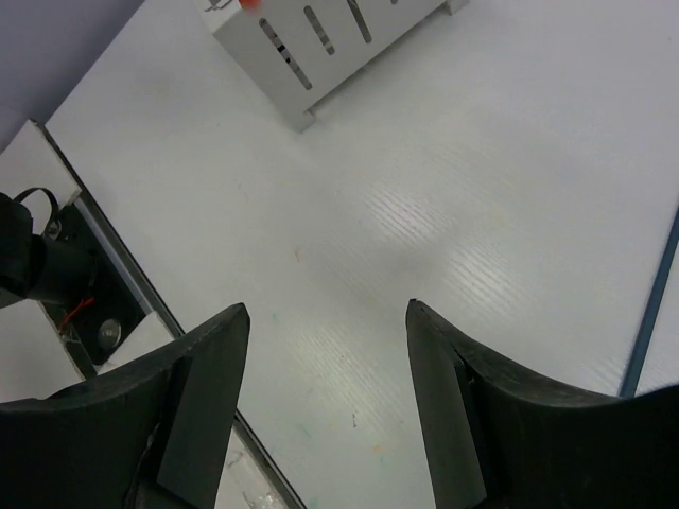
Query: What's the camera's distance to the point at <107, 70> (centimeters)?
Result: I'd say 53.1 centimeters.
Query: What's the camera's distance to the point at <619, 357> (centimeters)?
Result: I'd say 25.0 centimeters.
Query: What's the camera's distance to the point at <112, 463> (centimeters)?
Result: I'd say 6.2 centimeters.
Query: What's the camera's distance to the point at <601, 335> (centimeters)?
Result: I'd say 25.6 centimeters.
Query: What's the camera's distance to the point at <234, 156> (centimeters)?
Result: I'd say 41.0 centimeters.
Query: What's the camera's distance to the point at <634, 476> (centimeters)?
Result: I'd say 3.9 centimeters.
